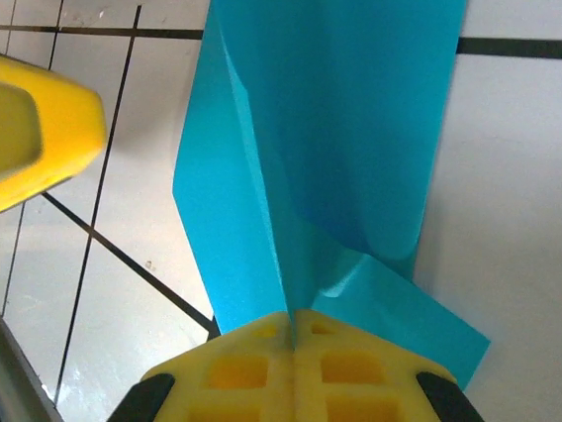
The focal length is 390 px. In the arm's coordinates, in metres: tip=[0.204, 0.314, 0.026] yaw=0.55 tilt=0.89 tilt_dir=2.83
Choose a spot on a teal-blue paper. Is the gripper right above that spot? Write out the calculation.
Teal-blue paper: at (307, 152)
Where the gripper would land: (331, 322)
Offset right in the image ≈ -0.003 m
Offset up in the image ≈ 0.047 m
Image right, in the arm's axes = (cos(yaw), sin(yaw)) = (cos(0.55), sin(0.55)) = (0.853, 0.523)
Image up, in the arm's axes = (-sin(yaw), cos(yaw)) = (-0.523, 0.853)
Move = offset right × image right + offset up × image up = -0.003 × (0.853, 0.523) + 0.047 × (-0.523, 0.853) = (-0.027, 0.039) m
Goal = tip + move = (0.204, 0.314) + (-0.027, 0.039) = (0.177, 0.353) m
Distance to move = √((-0.027)² + 0.039²) = 0.047 m
Lined up (within 0.02 m)? 0.047 ≥ 0.02, so no
